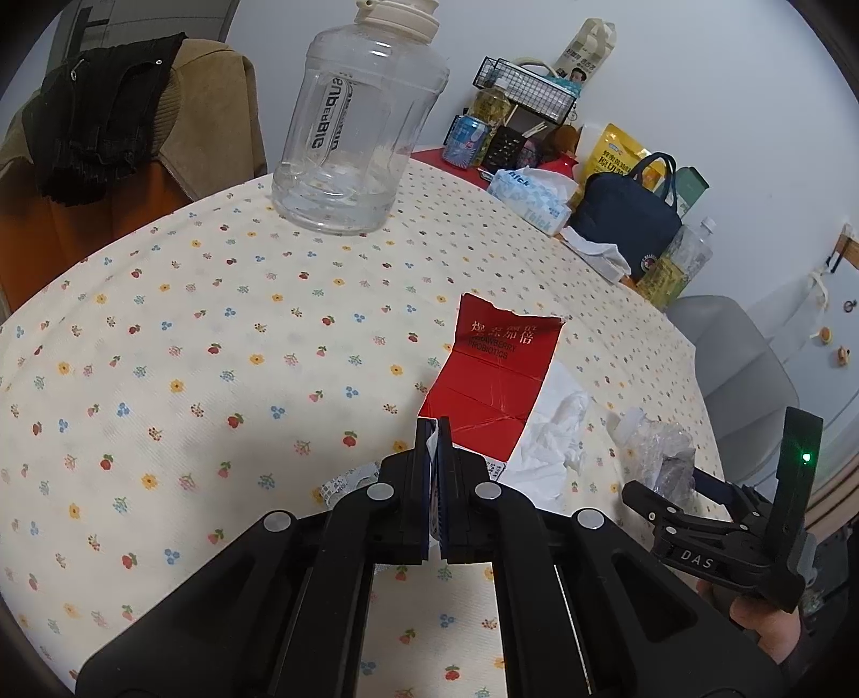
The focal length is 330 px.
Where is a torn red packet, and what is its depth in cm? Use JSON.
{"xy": [494, 371], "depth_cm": 14.0}
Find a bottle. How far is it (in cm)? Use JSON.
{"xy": [658, 451], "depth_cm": 19.6}
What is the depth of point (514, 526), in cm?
6.3
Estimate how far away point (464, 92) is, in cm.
76.7
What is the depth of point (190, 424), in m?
0.121
